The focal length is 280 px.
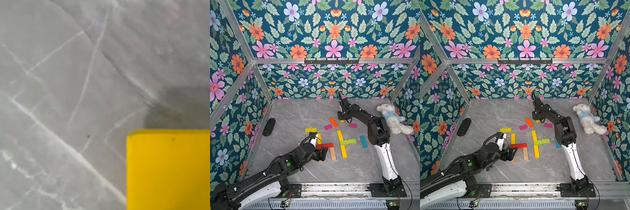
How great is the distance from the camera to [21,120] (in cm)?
11.6

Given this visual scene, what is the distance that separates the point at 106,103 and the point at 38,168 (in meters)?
0.035

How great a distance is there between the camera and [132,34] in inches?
4.15

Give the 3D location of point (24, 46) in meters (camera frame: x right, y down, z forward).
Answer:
(-0.029, -0.020, 0.117)

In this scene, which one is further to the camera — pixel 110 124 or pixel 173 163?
pixel 110 124

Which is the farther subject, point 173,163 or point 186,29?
point 186,29

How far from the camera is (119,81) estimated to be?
0.347 ft

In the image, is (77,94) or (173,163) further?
(77,94)

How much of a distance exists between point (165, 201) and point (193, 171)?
0.012 m

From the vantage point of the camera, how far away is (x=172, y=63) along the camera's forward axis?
101 mm

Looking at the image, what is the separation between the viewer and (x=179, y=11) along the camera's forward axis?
0.331 feet

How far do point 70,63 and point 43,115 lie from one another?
21mm

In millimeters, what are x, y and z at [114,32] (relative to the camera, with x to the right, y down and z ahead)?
(4, -25, 107)

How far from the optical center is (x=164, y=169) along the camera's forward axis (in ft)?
0.258

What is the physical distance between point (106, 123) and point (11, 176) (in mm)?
42

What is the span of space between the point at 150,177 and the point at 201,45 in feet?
0.160

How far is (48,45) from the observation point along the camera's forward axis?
114mm

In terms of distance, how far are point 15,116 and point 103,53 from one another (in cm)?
4.1

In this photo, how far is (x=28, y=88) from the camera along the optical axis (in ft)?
0.380

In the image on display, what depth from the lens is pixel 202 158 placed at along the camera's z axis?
0.076 m

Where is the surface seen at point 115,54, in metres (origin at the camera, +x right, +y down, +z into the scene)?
(0.005, -0.017, 0.107)
